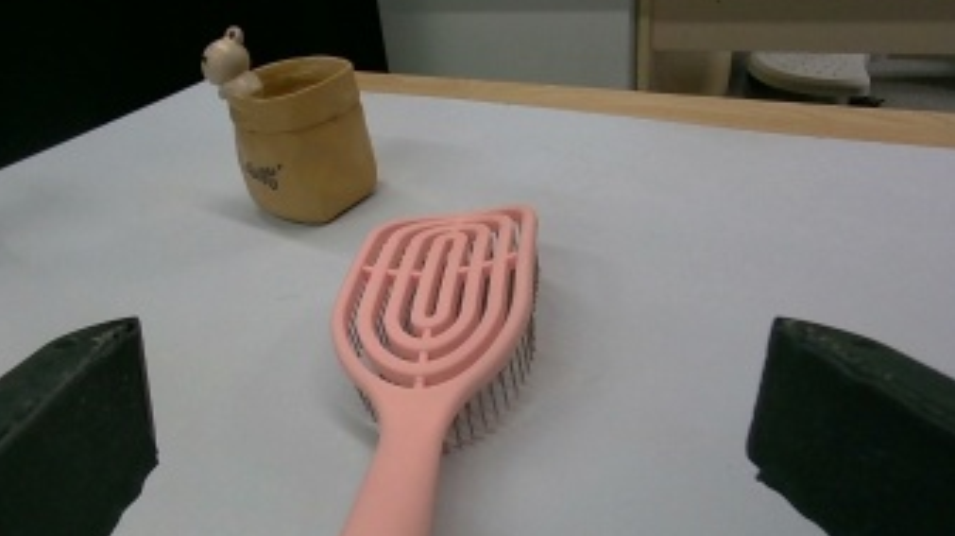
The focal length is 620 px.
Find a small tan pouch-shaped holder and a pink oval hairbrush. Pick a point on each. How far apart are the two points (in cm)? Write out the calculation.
Small tan pouch-shaped holder: pixel (304, 148), depth ~ 33.3 cm
Pink oval hairbrush: pixel (432, 336), depth ~ 21.1 cm
Offset across the image ~ 11.2 cm
Depth offset = 33.3 - 21.1 = 12.2 cm
Distance = sqrt(offset across the image**2 + depth offset**2) = sqrt(11.2**2 + 12.2**2) = 16.6 cm
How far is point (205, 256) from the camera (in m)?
0.354
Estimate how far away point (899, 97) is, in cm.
159.5
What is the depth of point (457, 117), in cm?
45.7
